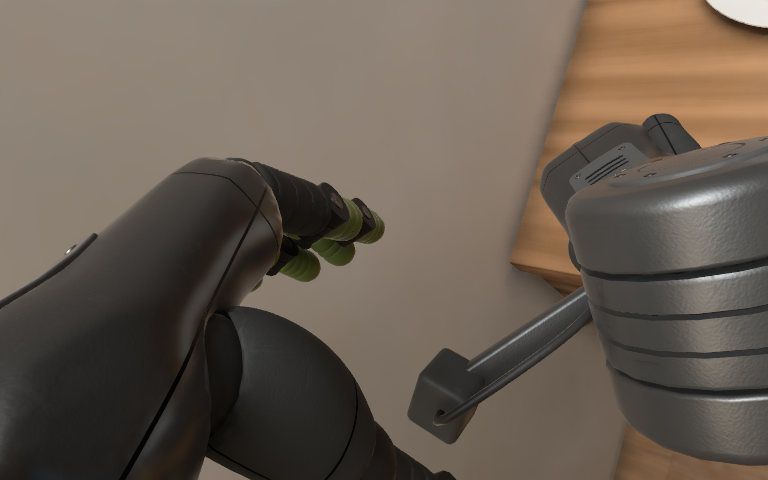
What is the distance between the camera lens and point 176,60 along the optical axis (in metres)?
0.287

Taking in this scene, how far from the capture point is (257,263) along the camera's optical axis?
120 mm

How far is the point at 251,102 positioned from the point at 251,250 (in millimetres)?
232

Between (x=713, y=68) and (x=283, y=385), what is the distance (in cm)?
62.5

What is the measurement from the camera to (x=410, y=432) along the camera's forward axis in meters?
0.512

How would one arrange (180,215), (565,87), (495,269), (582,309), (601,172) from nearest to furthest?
(180,215) → (582,309) → (601,172) → (495,269) → (565,87)

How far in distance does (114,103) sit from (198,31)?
0.063 meters

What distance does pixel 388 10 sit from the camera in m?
0.407

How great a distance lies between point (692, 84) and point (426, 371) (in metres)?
0.527

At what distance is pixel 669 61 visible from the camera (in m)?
0.594

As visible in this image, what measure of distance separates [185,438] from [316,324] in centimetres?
31.8

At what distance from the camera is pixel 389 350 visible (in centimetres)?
46.8

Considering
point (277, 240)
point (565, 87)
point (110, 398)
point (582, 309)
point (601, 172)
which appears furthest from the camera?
point (565, 87)

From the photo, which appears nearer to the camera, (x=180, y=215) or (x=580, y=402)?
(x=180, y=215)

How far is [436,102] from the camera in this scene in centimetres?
46.9

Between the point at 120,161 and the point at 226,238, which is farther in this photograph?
the point at 120,161

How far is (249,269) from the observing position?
0.115 meters

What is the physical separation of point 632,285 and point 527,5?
1.693ft

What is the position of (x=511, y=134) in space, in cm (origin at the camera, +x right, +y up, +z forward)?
(13.8, 11.4, 58.1)

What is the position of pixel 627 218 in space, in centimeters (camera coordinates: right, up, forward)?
(5.7, 0.5, 12.6)

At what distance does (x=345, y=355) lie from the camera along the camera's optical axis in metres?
0.425

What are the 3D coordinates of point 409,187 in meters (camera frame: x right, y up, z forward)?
(0.022, 0.045, 0.457)

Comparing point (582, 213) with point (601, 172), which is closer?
point (582, 213)
